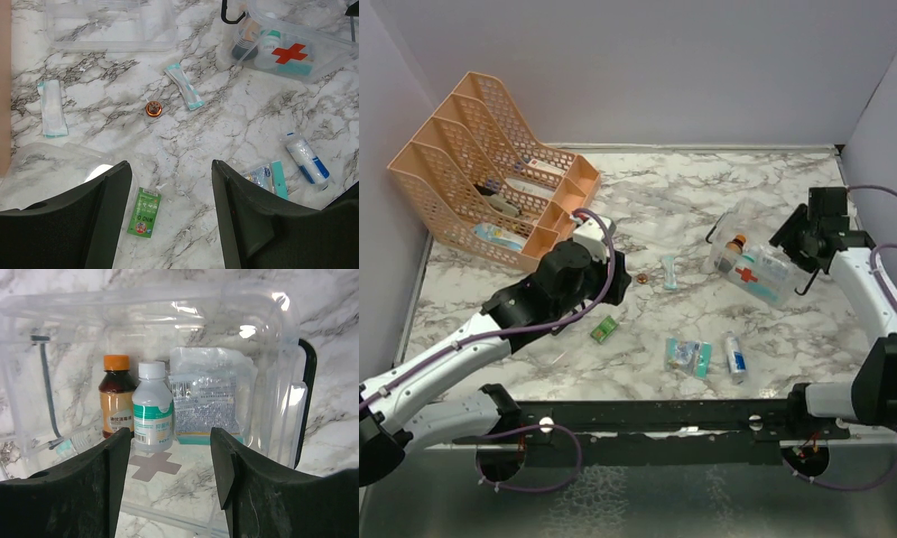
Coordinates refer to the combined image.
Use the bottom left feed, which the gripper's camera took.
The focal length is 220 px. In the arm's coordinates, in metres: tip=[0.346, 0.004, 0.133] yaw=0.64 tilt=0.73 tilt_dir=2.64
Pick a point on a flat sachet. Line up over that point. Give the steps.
Flat sachet: at (210, 398)
Where the gripper would land: (204, 401)
Error right in the picture ≈ 0.007 m
Error up in the picture ≈ 0.004 m
Picture right, in the arm's axes = (cos(yaw), sin(yaw)) = (cos(0.64), sin(0.64)) = (0.802, 0.597)
Picture up, in the arm's axes = (-sin(yaw), cos(yaw)) = (-0.597, 0.802)
Move = error right × picture right + error up × picture up = 0.007 × (0.802, 0.597) + 0.004 × (-0.597, 0.802) = (0.003, 0.007) m
New position = tip + move = (0.346, 0.004) + (0.003, 0.007) = (0.349, 0.011) m
Distance to move = √(0.003² + 0.007²) = 0.008 m
Already lined up (within 0.02 m)? 0.008 < 0.02, so yes
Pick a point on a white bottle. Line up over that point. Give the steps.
White bottle: at (152, 409)
Where the gripper would land: (204, 401)
Error right in the picture ≈ -0.049 m
Error up in the picture ≈ -0.006 m
Picture right, in the arm's axes = (cos(yaw), sin(yaw)) = (cos(0.64), sin(0.64)) = (0.802, 0.597)
Picture up, in the arm's axes = (-sin(yaw), cos(yaw)) = (-0.597, 0.802)
Move = error right × picture right + error up × picture up = -0.049 × (0.802, 0.597) + (-0.006) × (-0.597, 0.802) = (-0.036, -0.034) m
New position = tip + move = (0.346, 0.004) + (-0.036, -0.034) = (0.310, -0.030) m
Distance to move = √((-0.036)² + (-0.034)²) = 0.050 m
Already lined up (within 0.02 m)? 0.050 ≥ 0.02, so no
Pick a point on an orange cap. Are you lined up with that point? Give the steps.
Orange cap: at (117, 362)
Where the gripper would land: (204, 401)
Error right in the picture ≈ -0.095 m
Error up in the picture ≈ 0.041 m
Picture right, in the arm's axes = (cos(yaw), sin(yaw)) = (cos(0.64), sin(0.64)) = (0.802, 0.597)
Picture up, in the arm's axes = (-sin(yaw), cos(yaw)) = (-0.597, 0.802)
Move = error right × picture right + error up × picture up = -0.095 × (0.802, 0.597) + 0.041 × (-0.597, 0.802) = (-0.101, -0.024) m
New position = tip + move = (0.346, 0.004) + (-0.101, -0.024) = (0.245, -0.020) m
Distance to move = √((-0.101)² + (-0.024)²) = 0.104 m
Lined up (within 0.02 m)? 0.104 ≥ 0.02, so no
